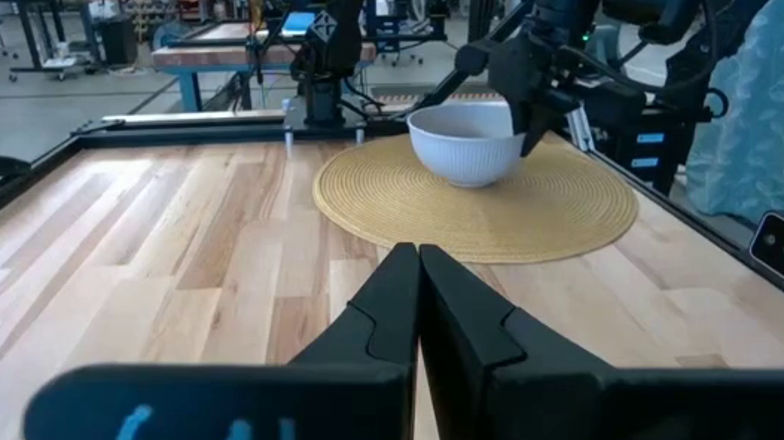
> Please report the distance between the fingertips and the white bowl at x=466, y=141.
419 mm
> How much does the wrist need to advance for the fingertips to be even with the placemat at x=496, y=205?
399 mm
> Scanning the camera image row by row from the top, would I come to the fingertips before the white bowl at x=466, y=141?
no
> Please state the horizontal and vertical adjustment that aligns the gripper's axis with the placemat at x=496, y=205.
right by 117 mm, then down by 147 mm
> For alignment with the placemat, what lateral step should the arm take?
right by 117 mm
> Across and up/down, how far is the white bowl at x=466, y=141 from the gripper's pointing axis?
right by 80 mm, then down by 76 mm
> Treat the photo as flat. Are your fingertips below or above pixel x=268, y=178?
below
